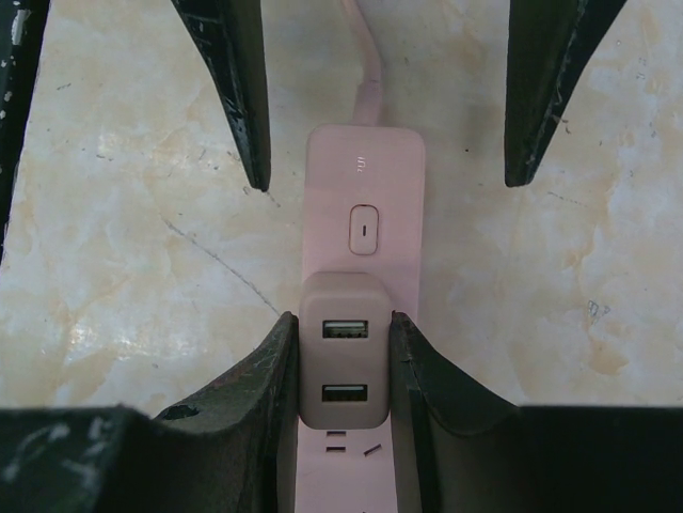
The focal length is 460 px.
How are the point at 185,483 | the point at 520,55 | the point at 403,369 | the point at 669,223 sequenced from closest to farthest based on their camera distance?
the point at 185,483 → the point at 403,369 → the point at 520,55 → the point at 669,223

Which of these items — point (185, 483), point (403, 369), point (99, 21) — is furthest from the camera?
point (99, 21)

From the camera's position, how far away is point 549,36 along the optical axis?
0.115m

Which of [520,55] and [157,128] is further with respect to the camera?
[157,128]

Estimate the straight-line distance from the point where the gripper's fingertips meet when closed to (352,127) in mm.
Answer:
70

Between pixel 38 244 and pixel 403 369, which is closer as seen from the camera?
pixel 403 369

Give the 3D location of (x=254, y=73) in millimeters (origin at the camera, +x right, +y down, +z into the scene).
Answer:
(-24, -50, 128)

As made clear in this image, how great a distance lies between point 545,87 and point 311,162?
0.266 feet

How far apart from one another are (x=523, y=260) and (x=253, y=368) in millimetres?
157

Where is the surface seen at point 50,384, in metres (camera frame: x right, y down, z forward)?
(-0.124, 0.054, 0.201)

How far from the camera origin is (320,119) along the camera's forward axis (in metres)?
0.204

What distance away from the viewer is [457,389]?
0.084m

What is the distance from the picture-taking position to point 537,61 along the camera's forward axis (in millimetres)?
123

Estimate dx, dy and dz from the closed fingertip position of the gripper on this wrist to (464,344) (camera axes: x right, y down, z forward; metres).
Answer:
(0.054, 0.020, 0.064)

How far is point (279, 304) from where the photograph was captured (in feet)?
0.677

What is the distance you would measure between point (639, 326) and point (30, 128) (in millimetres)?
290

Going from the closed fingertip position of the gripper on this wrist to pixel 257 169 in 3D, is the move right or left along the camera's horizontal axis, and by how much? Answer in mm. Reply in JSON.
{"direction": "left", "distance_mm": 28}

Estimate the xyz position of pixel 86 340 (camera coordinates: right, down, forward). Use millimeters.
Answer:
(-109, 36, 201)

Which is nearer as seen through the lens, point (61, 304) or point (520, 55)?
point (520, 55)

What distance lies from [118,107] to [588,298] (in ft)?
0.751

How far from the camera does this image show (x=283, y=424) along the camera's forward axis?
0.084 m

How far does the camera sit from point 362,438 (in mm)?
172

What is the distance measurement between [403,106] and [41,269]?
6.74 inches

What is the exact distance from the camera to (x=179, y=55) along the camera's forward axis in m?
0.199

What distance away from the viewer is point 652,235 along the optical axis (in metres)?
0.217

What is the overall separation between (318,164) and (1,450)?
142 mm

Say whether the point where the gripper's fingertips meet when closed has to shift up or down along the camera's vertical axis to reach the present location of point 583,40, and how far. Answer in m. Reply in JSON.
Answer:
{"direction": "up", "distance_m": 0.074}
